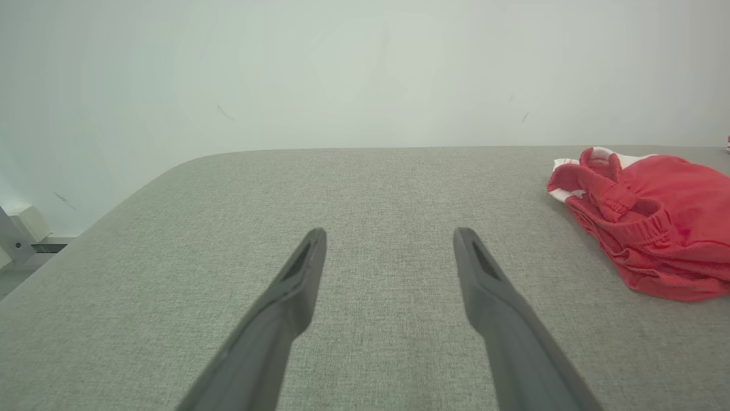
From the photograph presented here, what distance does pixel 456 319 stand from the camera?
0.656ft

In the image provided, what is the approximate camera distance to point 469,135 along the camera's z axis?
638 millimetres

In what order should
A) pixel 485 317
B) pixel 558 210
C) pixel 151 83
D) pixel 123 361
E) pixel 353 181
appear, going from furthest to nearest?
1. pixel 151 83
2. pixel 353 181
3. pixel 558 210
4. pixel 123 361
5. pixel 485 317

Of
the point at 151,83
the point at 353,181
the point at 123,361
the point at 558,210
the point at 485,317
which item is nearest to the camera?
the point at 485,317

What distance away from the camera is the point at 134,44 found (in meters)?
0.60

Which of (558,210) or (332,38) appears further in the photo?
(332,38)

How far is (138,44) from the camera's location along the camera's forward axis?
0.60 metres

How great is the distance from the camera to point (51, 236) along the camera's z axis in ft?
2.60

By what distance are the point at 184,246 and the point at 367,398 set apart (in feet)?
0.70

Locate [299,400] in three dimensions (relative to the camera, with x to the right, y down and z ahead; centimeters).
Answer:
(-3.7, 10.9, 17.0)

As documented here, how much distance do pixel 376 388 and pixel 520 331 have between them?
13.3 centimetres

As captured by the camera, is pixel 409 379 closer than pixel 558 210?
Yes

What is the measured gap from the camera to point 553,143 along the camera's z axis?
24.71 inches

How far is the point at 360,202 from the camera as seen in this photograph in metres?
0.32

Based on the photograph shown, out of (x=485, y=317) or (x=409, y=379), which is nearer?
(x=485, y=317)

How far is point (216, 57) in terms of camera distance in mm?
605

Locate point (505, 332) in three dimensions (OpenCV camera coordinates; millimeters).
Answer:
(32, 29, 68)

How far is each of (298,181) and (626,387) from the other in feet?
1.12

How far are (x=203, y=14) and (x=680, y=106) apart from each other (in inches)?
35.91

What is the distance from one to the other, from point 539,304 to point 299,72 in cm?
56.5

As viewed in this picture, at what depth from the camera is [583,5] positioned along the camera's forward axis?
1.711 feet

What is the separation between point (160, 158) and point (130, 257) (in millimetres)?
492

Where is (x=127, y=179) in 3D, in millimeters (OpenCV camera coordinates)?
(-527, -58, 726)
